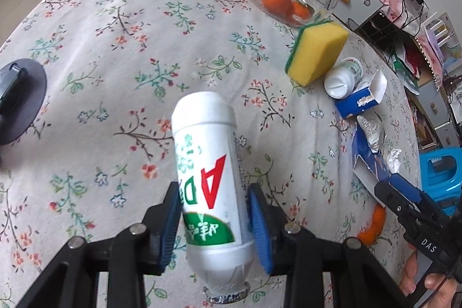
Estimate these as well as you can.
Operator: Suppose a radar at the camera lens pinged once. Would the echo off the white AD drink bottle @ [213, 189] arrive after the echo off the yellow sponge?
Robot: no
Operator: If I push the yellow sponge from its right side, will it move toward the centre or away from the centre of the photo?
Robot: toward the centre
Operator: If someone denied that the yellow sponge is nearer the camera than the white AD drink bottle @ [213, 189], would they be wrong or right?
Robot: right
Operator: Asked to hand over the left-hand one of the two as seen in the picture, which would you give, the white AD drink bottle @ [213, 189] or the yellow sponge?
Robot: the white AD drink bottle
